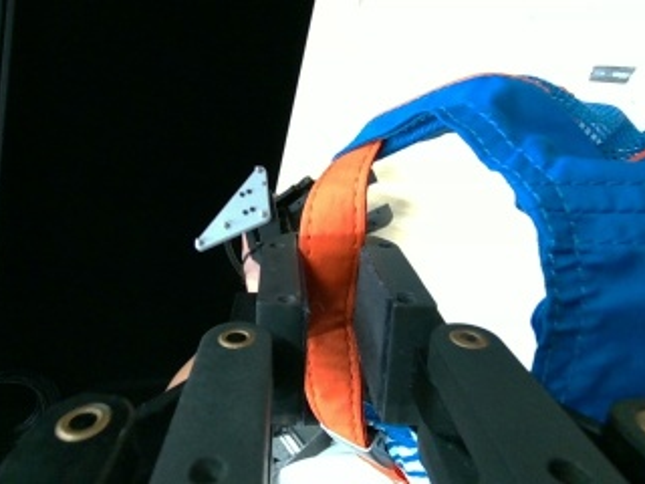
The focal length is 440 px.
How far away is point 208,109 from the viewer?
45.95 inches

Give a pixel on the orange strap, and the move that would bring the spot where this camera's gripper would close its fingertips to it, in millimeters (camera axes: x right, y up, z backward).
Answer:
(329,303), offset (2, -9, -1)

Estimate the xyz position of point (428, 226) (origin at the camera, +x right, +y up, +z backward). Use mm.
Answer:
(100, 14, -426)

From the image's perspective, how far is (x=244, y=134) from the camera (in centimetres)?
123.7

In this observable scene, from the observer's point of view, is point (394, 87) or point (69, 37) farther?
point (69, 37)

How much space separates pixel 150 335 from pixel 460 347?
53.86 inches

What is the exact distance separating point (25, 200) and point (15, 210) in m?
0.034

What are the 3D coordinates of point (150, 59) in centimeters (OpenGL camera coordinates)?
(-43.1, 45.7, -106.2)

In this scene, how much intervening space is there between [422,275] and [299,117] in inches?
12.71

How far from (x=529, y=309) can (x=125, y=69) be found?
1.062 metres

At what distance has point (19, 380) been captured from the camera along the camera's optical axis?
1.131m

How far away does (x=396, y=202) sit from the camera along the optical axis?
46.3cm

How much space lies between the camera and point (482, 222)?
0.379 m

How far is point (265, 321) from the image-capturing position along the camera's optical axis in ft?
0.257

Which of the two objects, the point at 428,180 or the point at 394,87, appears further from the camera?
the point at 394,87

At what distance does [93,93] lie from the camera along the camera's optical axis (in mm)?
1024

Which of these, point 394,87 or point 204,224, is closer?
point 394,87

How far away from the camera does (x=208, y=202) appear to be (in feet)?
4.102
